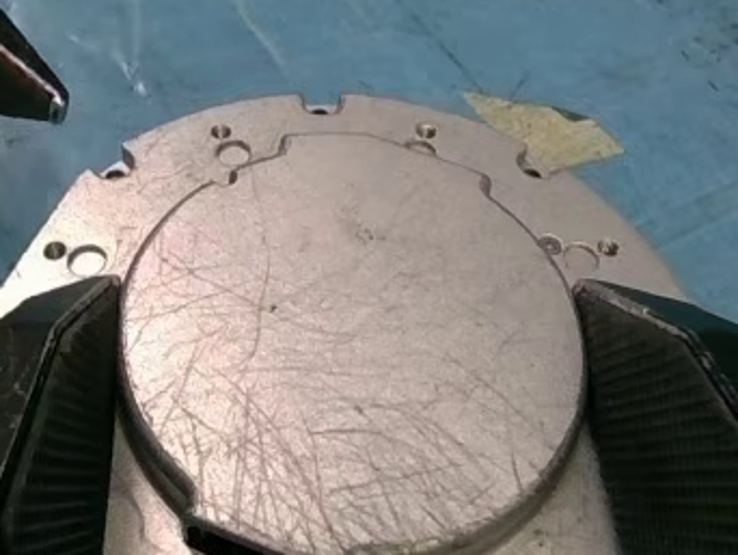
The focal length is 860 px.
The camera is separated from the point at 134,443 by 92 mm.
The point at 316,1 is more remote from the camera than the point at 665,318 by 123 mm.
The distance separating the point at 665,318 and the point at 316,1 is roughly 150 mm.
